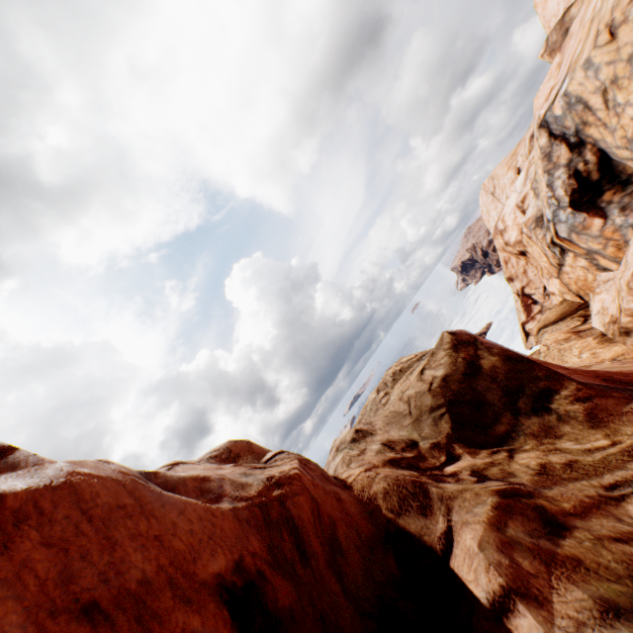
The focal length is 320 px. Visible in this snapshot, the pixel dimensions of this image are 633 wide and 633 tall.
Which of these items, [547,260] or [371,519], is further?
[547,260]

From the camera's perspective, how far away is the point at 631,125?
15.8 m

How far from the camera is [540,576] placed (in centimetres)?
378

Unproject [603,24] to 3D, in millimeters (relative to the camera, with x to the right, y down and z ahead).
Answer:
(13468, -13700, 14836)

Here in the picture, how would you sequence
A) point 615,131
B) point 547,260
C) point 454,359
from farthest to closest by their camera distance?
1. point 547,260
2. point 615,131
3. point 454,359

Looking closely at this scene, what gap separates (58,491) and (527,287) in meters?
81.7

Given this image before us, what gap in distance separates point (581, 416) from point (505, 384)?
5.74ft

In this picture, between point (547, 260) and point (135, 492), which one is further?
point (547, 260)

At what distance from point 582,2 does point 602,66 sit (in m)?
26.1

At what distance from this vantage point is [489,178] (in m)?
63.7

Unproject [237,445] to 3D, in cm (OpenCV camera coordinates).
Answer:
(-252, 414, 1016)

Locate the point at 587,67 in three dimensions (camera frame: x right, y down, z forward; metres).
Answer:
(13.47, -12.39, 15.77)

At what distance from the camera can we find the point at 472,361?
384 inches

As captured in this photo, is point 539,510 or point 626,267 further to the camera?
point 626,267

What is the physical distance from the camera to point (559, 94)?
720 inches

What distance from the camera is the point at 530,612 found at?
3.35 metres

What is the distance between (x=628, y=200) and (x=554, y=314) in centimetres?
1346

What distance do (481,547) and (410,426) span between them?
231 inches

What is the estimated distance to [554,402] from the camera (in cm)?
766

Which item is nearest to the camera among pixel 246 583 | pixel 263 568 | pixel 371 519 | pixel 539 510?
pixel 246 583

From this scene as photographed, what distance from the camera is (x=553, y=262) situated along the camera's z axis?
85.9 feet

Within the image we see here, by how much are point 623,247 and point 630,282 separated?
12.0ft

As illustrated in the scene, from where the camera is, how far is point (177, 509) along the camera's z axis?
4234mm
